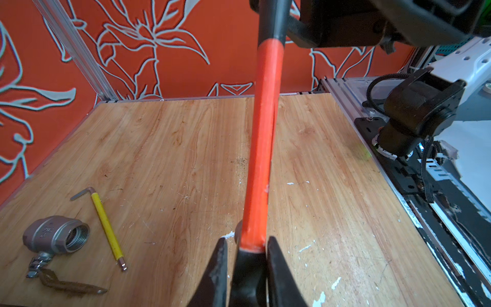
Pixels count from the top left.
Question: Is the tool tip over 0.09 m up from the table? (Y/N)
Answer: Y

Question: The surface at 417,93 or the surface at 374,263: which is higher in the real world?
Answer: the surface at 417,93

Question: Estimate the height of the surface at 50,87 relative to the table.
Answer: about 0.088 m

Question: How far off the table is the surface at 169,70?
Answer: about 0.049 m

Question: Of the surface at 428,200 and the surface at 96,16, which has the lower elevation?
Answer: the surface at 428,200

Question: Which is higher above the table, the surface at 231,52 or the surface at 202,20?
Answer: the surface at 202,20

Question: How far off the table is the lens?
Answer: about 0.285 m

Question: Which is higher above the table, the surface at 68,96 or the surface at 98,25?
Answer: the surface at 98,25

